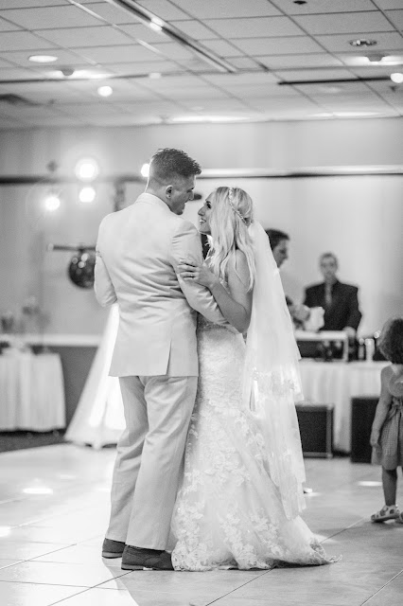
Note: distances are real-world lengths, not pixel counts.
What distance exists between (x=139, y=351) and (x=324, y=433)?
16.5 ft

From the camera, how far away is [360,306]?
35.0ft

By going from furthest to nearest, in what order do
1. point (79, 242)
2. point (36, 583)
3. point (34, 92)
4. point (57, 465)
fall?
point (79, 242), point (34, 92), point (57, 465), point (36, 583)

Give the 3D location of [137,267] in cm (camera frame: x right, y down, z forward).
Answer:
(-25, -14, 420)

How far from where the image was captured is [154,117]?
10.6m

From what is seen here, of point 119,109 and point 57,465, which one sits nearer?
point 57,465

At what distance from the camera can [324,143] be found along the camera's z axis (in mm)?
10578

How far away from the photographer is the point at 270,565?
4219 mm

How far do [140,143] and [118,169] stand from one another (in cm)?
35

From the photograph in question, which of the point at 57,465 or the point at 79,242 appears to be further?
the point at 79,242

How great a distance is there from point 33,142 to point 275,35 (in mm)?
4557

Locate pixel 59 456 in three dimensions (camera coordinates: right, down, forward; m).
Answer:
(-1.13, 1.22, 8.57)

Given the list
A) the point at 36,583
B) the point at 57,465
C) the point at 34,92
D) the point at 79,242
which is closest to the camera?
the point at 36,583

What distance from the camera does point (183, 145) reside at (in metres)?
11.0

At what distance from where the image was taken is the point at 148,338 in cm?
413

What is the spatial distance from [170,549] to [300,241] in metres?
6.94

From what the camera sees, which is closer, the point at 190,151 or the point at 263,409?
the point at 263,409

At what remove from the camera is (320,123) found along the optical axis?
10.6m

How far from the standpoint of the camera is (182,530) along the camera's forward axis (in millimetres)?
4156

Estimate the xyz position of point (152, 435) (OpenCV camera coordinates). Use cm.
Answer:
(-19, 51, 418)

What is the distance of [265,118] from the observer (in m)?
10.6

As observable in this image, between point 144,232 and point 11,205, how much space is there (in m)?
7.70

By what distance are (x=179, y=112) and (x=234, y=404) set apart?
647 centimetres
